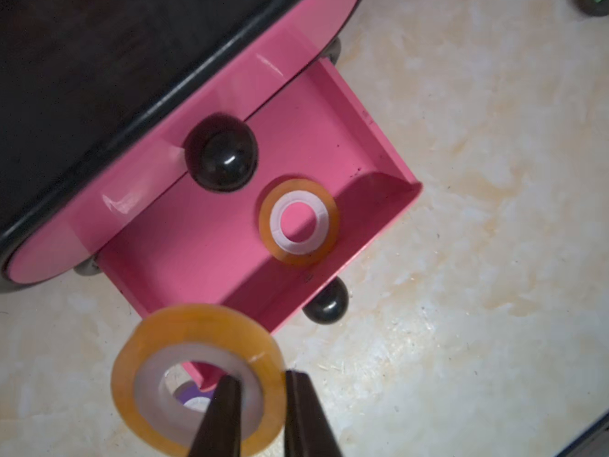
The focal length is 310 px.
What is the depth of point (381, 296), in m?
0.27
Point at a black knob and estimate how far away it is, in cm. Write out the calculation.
Location: (221, 142)
Opposite edges: (185, 159), (257, 147)
Apparent span = √((257 - 185)² + (159 - 147)²) = 73 px
Real span ≈ 2.8 cm
Distance = focal length · real span / apparent span = 310 · 2.8 / 73 = 11.9 cm
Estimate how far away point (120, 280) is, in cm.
16.8
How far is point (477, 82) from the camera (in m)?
0.28
